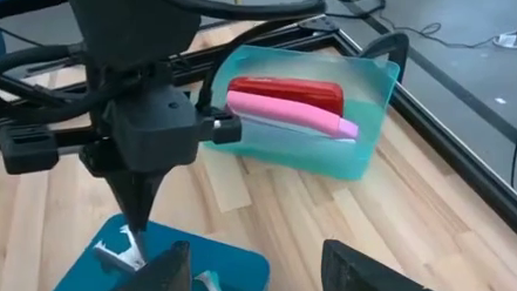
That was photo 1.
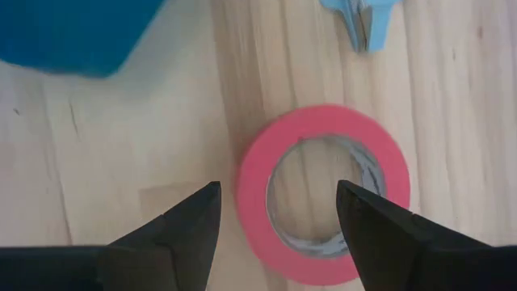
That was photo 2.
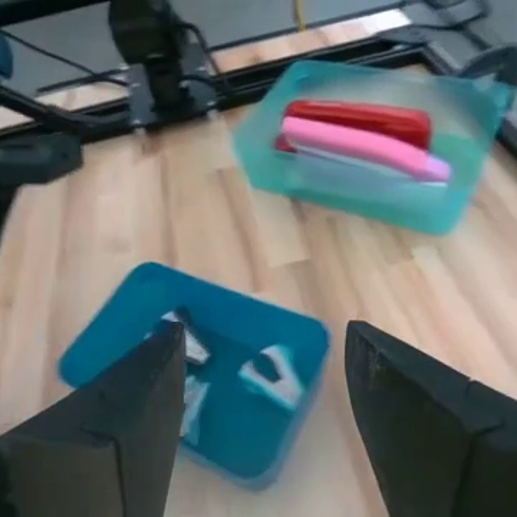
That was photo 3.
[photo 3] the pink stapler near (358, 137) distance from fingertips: 41 centimetres
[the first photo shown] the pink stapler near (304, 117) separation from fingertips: 39 centimetres
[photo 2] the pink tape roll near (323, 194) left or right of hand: Right
